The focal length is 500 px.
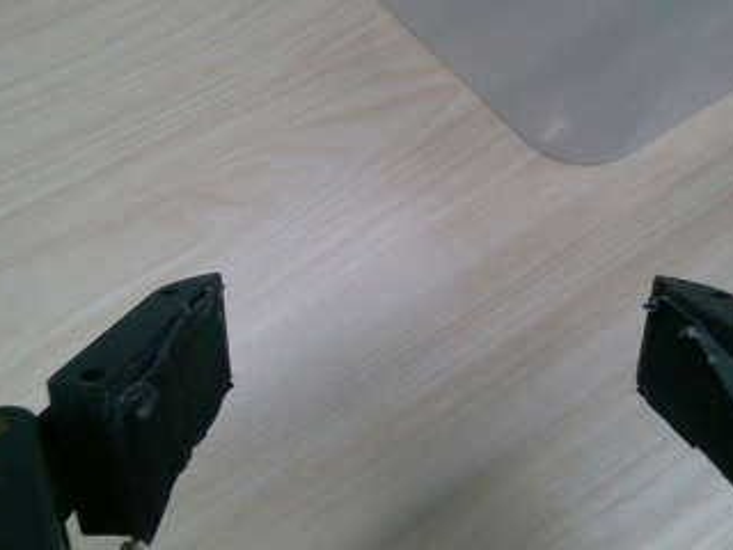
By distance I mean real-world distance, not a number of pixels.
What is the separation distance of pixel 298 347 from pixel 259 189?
0.070m

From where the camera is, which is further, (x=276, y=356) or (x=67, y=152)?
(x=67, y=152)

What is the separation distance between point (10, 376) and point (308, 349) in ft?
0.346

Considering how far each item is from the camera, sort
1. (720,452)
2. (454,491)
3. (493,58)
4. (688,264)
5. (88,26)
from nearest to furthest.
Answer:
(720,452)
(454,491)
(688,264)
(493,58)
(88,26)

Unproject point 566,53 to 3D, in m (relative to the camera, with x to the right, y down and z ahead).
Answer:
(0.090, -0.099, 0.218)

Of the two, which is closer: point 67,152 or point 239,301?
point 239,301

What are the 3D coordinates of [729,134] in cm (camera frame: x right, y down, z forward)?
(14.4, -5.6, 19.0)

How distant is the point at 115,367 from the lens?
6.7cm

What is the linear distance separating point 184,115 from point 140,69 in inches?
1.62

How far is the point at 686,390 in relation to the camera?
0.257 feet

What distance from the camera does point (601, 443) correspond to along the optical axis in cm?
14.6

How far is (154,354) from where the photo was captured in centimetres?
7.4

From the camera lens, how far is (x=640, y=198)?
0.596 feet

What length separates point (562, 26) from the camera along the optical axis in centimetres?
22.5

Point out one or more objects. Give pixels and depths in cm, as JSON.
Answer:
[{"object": "box", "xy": [592, 81], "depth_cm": 20.9}]

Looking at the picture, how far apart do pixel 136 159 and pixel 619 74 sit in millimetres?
211

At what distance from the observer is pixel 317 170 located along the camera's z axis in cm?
20.3

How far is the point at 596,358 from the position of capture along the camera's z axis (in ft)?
0.517
